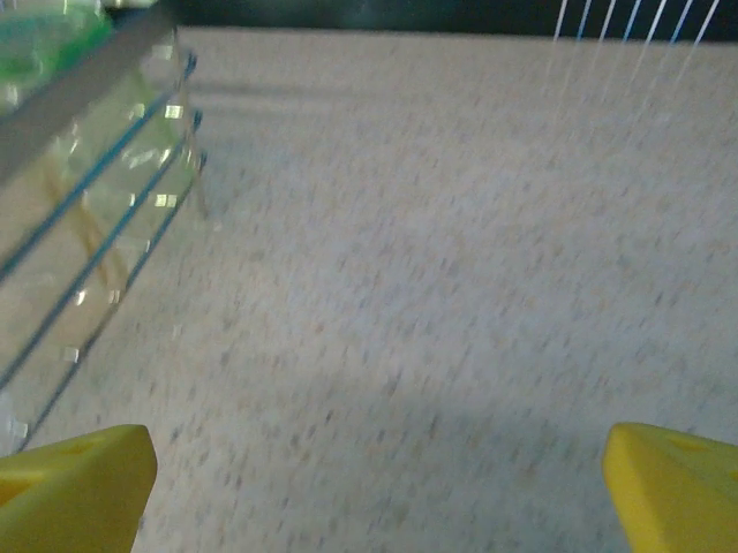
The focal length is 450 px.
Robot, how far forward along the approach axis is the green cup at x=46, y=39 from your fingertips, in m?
0.120 meters.
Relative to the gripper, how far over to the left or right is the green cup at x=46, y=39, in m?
Left 0.122 meters.
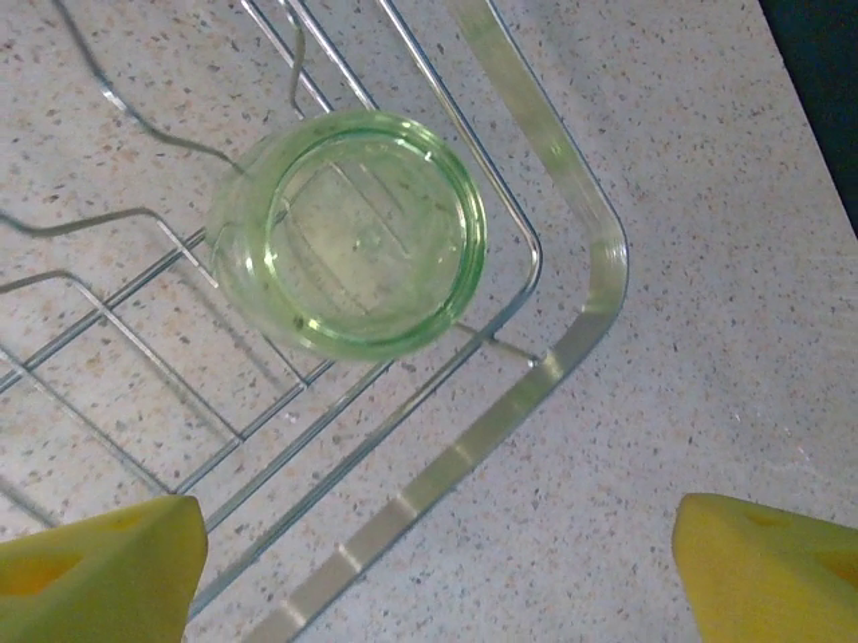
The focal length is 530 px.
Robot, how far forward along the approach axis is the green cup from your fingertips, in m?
0.043 meters.
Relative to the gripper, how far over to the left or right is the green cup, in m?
Left 0.019 meters.
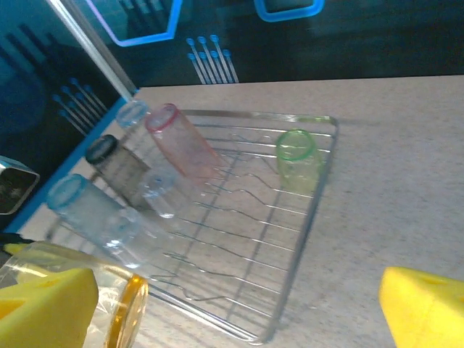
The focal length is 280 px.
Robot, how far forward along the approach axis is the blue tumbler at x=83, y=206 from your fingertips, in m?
0.285 meters.
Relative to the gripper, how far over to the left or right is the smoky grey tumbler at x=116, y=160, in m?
Left 0.194 meters.
